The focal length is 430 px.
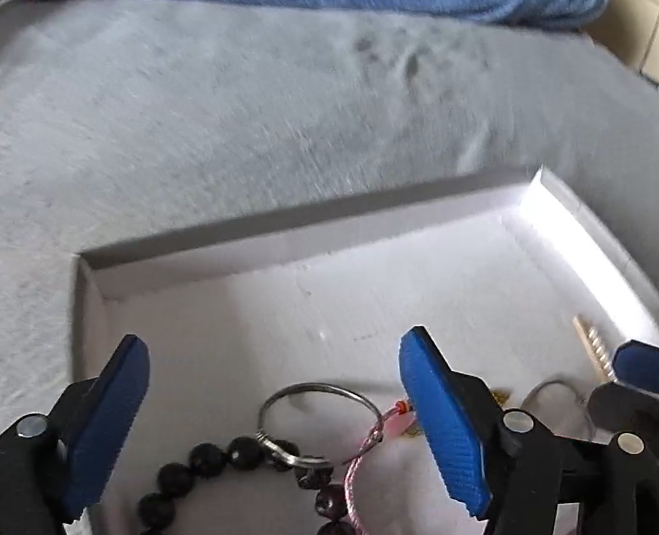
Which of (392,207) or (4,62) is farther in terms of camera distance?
(4,62)

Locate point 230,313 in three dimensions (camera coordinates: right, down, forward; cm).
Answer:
(-4.7, 2.3, 20.0)

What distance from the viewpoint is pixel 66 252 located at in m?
0.206

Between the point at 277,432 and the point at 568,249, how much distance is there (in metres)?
0.218

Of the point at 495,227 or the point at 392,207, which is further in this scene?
the point at 495,227

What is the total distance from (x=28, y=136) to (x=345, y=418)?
309mm

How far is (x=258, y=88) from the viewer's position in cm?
34.7

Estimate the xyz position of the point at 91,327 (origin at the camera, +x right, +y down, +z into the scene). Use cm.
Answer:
(-10.1, 2.7, 16.1)

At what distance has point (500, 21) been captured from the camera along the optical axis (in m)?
0.679

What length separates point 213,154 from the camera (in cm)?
28.0

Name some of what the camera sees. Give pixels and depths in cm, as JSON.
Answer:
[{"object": "grey bed", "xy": [68, 133], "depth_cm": 27.3}, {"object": "shallow white tray", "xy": [574, 216], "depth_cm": 24.9}]

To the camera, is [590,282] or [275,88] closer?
[590,282]

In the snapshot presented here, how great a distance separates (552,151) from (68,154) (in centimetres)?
42.4

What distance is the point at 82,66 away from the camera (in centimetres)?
34.8

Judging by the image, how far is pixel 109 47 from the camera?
38.5cm

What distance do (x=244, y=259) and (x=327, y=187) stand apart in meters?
0.094

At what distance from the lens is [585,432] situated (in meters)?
0.179

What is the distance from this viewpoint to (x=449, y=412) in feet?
0.290
